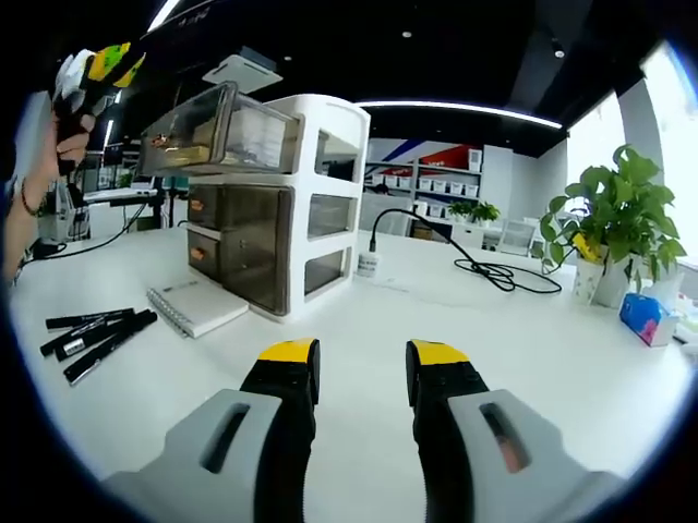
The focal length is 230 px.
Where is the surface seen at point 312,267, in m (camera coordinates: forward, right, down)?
(0.277, -0.057, 0.031)

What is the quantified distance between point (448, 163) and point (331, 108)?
201.02 inches

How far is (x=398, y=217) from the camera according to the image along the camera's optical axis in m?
1.03

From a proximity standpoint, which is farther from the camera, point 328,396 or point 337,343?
point 337,343

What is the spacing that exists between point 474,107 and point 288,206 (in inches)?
151.55

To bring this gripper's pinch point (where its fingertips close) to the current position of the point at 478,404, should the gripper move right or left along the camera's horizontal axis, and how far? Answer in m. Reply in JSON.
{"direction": "right", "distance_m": 0.025}

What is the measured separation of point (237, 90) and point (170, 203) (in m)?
1.98

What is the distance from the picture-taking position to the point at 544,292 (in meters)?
0.36

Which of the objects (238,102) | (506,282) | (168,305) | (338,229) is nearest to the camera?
(238,102)

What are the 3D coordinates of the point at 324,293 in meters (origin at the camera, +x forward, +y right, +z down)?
(0.283, -0.043, 0.065)

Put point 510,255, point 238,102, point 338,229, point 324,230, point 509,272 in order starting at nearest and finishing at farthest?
point 238,102, point 324,230, point 338,229, point 509,272, point 510,255

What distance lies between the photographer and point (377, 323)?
24.4cm

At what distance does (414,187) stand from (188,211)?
16.465 ft

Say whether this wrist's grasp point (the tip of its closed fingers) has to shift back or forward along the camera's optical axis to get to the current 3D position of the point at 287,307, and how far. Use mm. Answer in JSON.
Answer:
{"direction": "forward", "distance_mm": 88}

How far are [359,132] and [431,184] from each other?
4897mm

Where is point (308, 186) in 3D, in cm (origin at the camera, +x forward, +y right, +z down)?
(21.1, -4.8, -5.2)

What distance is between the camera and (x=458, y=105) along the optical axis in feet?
9.63

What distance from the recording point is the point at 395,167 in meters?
5.09

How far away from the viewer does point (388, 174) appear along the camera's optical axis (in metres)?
5.15

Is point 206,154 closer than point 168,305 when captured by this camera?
Yes

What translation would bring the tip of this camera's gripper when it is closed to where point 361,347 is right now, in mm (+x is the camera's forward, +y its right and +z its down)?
(69, -9, 42)

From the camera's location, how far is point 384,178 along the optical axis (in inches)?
204.22

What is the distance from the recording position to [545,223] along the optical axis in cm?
45.8

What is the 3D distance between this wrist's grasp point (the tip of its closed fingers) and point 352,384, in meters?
0.06

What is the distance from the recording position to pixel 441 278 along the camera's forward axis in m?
0.42

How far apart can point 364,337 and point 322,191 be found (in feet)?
0.51
